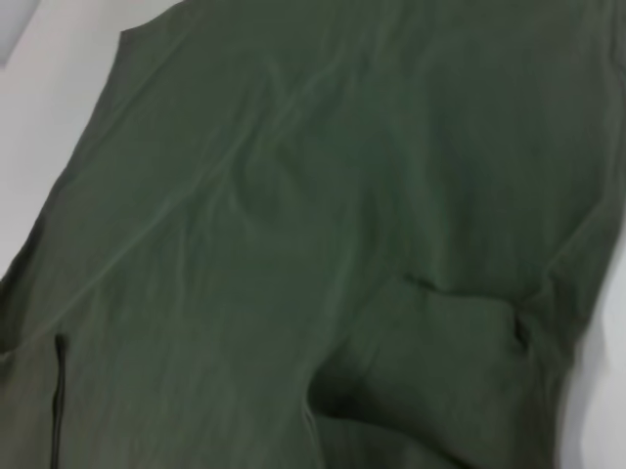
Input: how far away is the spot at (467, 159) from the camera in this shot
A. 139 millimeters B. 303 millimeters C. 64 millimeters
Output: B.
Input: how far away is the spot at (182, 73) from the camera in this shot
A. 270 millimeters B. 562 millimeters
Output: B.
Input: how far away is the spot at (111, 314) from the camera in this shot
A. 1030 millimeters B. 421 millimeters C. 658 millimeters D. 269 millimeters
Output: B.
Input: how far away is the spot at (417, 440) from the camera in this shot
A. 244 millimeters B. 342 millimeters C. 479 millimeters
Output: A.
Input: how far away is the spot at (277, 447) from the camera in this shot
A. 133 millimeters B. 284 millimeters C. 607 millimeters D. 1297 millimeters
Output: B.
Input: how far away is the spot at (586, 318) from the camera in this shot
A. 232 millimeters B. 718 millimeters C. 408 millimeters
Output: A.
